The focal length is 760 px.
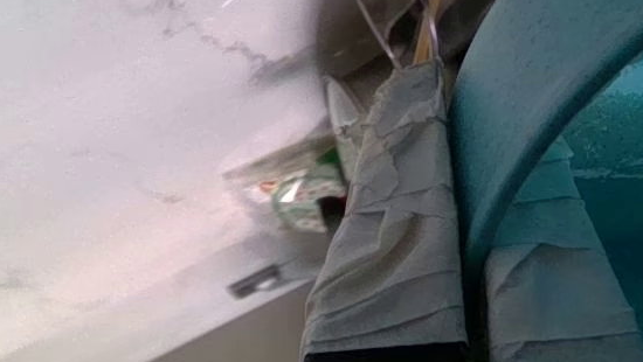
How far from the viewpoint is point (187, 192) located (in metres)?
0.930

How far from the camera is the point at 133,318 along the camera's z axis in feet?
4.199

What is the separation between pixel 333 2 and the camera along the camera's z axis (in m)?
0.697

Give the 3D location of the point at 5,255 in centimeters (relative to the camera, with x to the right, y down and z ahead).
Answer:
(-34.4, 8.0, 86.1)

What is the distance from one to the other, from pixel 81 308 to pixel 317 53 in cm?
58.6

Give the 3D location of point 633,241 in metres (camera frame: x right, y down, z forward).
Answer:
(0.076, 0.015, 0.181)

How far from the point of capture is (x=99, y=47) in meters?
0.605

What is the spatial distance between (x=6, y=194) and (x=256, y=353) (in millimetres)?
904

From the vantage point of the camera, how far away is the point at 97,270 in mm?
1022

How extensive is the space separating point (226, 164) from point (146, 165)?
0.118m

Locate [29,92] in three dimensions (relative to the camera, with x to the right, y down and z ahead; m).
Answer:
(-0.231, -0.071, 0.616)

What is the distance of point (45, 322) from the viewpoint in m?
1.109

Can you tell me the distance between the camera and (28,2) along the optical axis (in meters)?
0.526

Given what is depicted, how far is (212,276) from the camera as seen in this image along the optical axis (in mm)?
1277

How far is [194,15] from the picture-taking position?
0.625 m
